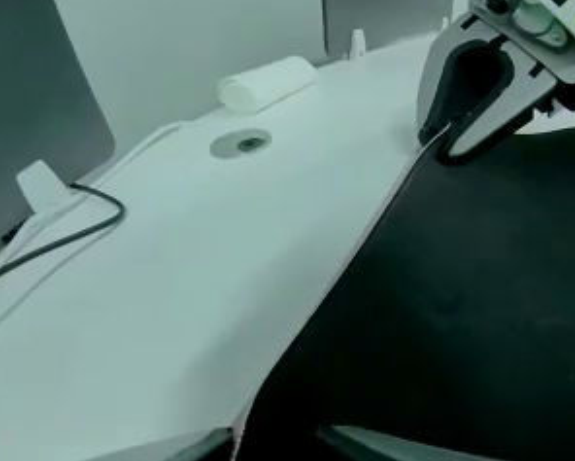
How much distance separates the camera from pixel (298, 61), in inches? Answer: 17.2 inches
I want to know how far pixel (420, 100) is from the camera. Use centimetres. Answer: 23.5 centimetres
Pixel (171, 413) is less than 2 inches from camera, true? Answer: no
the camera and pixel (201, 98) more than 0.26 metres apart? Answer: yes
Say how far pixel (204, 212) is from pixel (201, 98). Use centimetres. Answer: 23.2 centimetres
